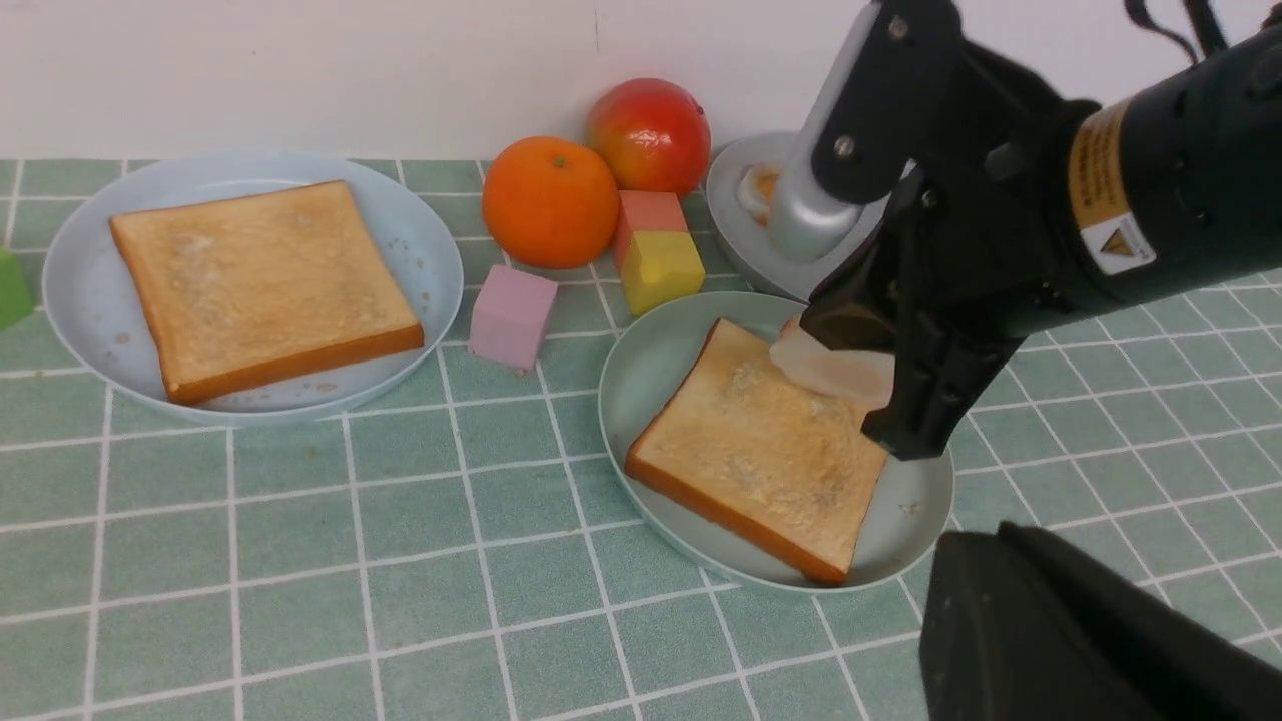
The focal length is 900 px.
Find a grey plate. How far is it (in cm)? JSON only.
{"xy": [736, 214], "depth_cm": 58.5}
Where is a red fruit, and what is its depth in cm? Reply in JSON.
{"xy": [648, 135], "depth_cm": 52.1}
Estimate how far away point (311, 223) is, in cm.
46.7
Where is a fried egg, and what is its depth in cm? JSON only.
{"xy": [831, 374], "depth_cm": 43.0}
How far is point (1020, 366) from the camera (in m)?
0.569
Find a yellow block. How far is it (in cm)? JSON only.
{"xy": [660, 268], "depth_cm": 48.7}
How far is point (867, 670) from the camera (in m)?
0.397
